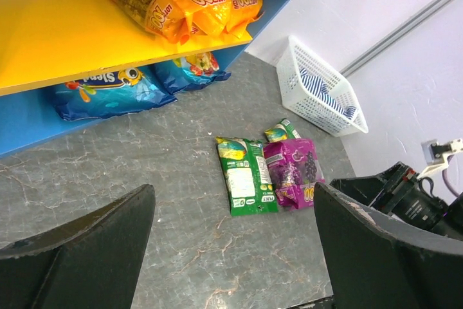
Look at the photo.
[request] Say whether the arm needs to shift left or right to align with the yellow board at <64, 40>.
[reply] left
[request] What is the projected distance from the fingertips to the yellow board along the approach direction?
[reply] 21cm
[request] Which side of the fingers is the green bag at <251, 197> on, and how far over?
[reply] right: 3cm
